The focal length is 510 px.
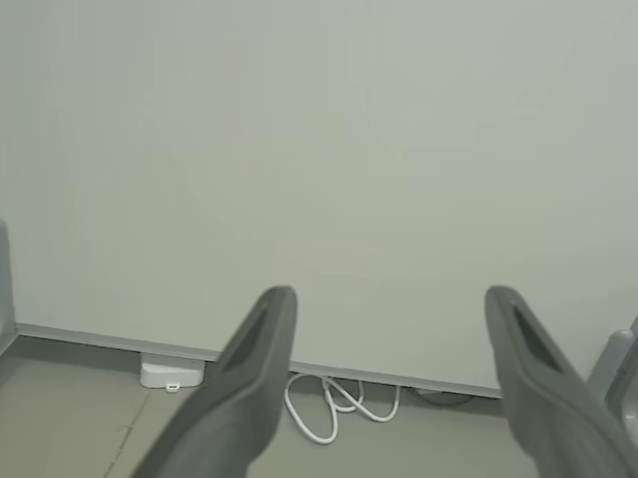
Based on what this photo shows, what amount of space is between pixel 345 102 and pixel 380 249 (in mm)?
210

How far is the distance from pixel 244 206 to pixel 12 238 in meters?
0.308

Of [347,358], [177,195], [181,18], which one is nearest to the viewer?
[181,18]

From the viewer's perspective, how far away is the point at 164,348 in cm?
80.7

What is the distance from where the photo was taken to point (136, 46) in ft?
2.054

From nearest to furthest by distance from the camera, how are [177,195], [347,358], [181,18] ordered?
[181,18]
[177,195]
[347,358]

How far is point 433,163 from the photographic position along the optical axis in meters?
0.667

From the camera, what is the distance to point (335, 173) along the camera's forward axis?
678 millimetres

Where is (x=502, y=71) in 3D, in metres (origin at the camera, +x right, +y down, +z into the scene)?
(0.230, -0.211, 0.613)

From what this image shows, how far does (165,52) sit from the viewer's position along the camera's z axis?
62.7cm

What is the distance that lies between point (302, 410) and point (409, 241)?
336 millimetres

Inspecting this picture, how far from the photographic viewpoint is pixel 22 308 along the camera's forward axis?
784 millimetres

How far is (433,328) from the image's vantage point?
0.778 meters

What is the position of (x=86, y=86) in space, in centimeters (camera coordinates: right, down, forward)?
(-26.6, -17.7, 64.8)

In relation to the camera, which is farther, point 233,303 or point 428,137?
point 233,303

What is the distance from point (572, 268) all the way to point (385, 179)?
32.7cm

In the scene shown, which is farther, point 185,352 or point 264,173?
point 185,352

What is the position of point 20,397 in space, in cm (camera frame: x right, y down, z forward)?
(-41.5, 22.5, 76.9)

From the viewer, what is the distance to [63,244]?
2.419ft

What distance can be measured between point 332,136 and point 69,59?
310 mm

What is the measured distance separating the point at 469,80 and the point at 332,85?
170 millimetres

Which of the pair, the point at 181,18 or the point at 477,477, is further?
the point at 477,477

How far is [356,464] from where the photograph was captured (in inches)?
29.26
